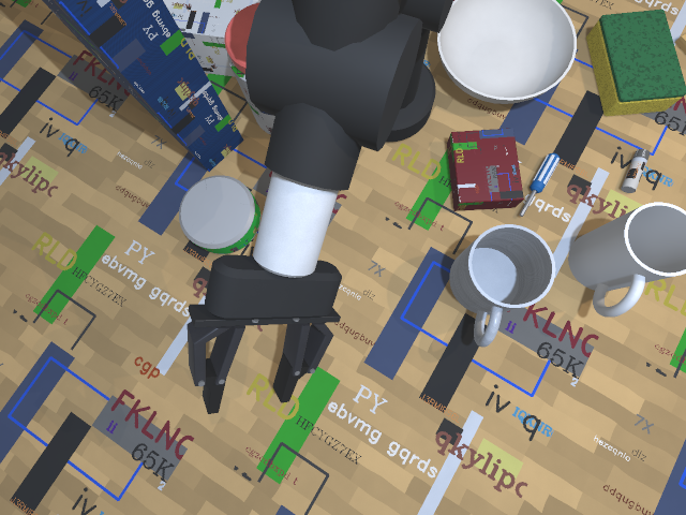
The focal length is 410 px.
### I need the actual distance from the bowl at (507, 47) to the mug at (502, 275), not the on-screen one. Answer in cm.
28.7 centimetres

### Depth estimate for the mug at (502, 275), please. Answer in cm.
44.6 centimetres

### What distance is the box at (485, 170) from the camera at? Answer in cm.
44.6 centimetres

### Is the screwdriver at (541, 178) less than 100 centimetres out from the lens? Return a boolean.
true

